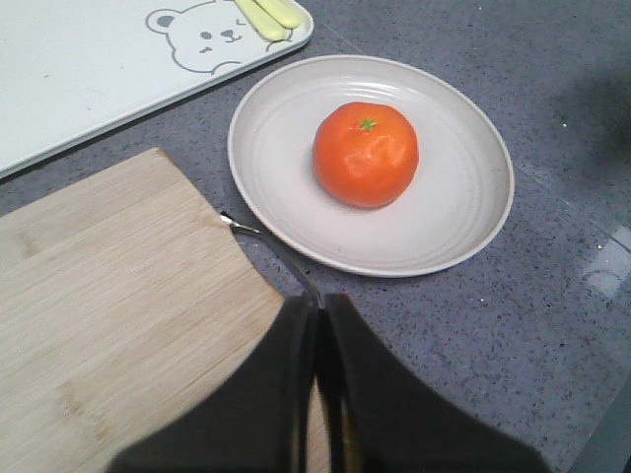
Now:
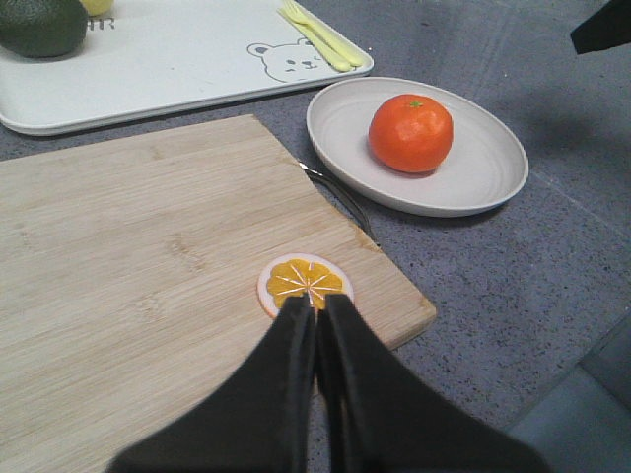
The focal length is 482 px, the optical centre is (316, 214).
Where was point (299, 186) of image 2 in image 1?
[226, 263]
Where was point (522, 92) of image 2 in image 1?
[500, 34]
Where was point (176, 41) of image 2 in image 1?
[50, 27]
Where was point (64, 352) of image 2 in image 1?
out of view
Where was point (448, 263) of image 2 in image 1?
[422, 337]
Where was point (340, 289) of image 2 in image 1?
hidden
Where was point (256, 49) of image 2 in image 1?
[159, 21]
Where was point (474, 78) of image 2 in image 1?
[442, 20]
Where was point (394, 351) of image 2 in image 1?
out of view
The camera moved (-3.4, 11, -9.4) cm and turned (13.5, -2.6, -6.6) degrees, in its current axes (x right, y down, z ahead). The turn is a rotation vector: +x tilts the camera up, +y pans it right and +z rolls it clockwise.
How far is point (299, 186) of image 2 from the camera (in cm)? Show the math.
In image 1: (226, 263)
Lens distortion: small
Without the rotation = (226, 263) rotated by (-13.5, 2.6, 6.6) degrees = (233, 372)
Parallax in y = 372 - 186 = 186 px
Pixels from centre = 372 - 214 = 158 px
Depth = (focal length * move down - pixels from centre * move ahead) / parallax = (482 * 11 - 158 * (-9.4)) / 186 = (5302 - (-1485.2)) / 186 = 6787.2 / 186 = 36.5 cm
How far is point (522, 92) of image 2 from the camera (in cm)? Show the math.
In image 1: (500, 34)
Lens distortion: small
Without the rotation = (500, 34) rotated by (-13.5, 2.6, 6.6) degrees = (528, 175)
Parallax in y = 175 - 92 = 83 px
Pixels from centre = 175 - 214 = -39 px
Depth = (focal length * move down - pixels from centre * move ahead) / parallax = (482 * 11 - (-39) * (-9.4)) / 83 = (5302 - 366.6) / 83 = 4935.4 / 83 = 59.5 cm
